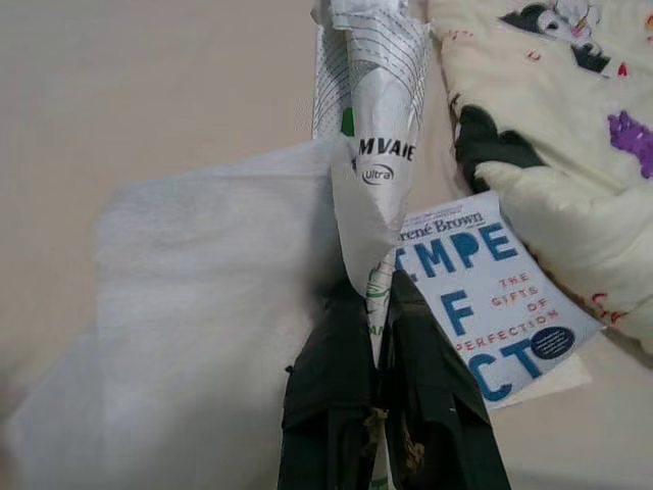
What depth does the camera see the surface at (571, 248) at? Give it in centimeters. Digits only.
36.0
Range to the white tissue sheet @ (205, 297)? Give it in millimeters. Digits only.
92
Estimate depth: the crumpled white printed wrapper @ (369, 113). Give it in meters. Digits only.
0.077
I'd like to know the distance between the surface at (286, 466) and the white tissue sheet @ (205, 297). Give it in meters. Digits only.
0.045
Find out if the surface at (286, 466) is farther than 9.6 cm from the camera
no
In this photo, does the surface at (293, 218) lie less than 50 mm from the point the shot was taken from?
no
